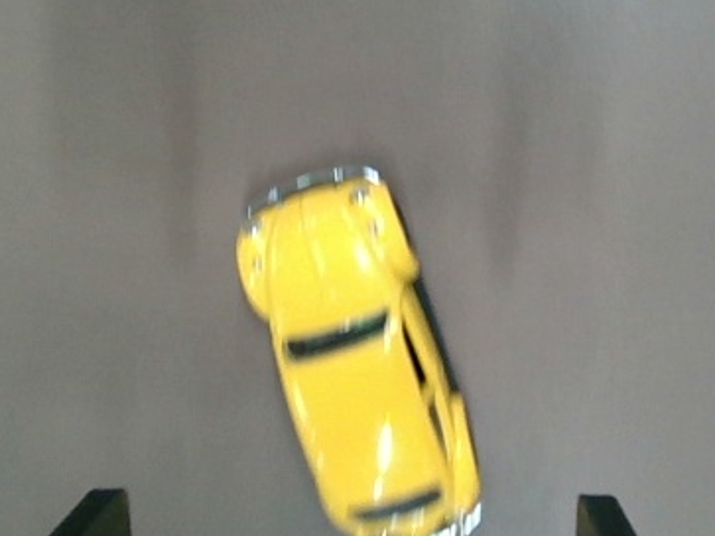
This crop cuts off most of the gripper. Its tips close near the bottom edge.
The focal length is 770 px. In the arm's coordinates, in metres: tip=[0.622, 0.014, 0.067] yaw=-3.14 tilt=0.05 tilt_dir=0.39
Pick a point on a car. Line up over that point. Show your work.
Car: at (324, 251)
Where the gripper would land: (375, 442)
Offset right in the picture ≈ -0.013 m
Offset up in the picture ≈ 0.050 m
Picture right, in the arm's axes = (cos(yaw), sin(yaw)) = (cos(-3.14), sin(-3.14)) = (-1.000, -0.002)
Picture up, in the arm's axes = (-sin(yaw), cos(yaw)) = (0.002, -1.000)
Move = offset right · picture right + offset up · picture up = -0.013 · (-1.000, -0.002) + 0.050 · (0.002, -1.000) = (0.013, -0.050) m
New position = tip + move = (0.622, 0.014) + (0.013, -0.050) = (0.635, -0.036) m
Distance to move = √(0.013² + (-0.050)²) = 0.052 m
Lined up already (within 0.02 m)? 0.052 ≥ 0.02, so no
